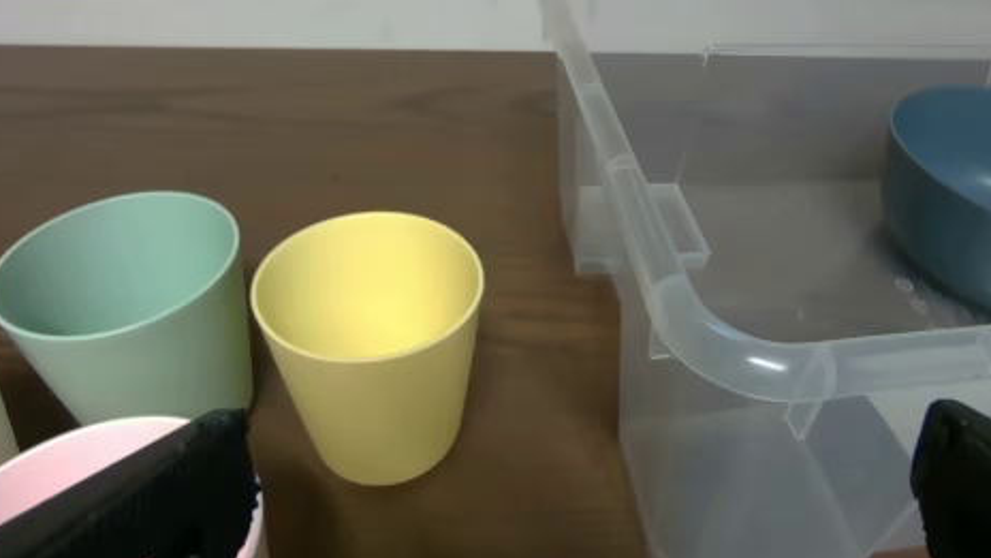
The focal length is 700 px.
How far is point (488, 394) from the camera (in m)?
0.302
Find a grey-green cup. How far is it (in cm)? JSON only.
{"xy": [118, 304], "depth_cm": 27.1}
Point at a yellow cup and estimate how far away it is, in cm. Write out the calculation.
Position in the image: (368, 283)
Endpoints: (337, 219), (441, 458)
Apparent size = √((441 − 337)² + (458 − 219)²) = 261 px
Physical size ≈ 10.0 cm
Distance = focal length × physical size ÷ apparent size = 700 × 10.0 ÷ 261 = 26.8 cm
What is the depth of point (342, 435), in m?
0.237
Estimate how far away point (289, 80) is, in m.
0.536
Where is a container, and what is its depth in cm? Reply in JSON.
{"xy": [733, 78], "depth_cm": 40.1}
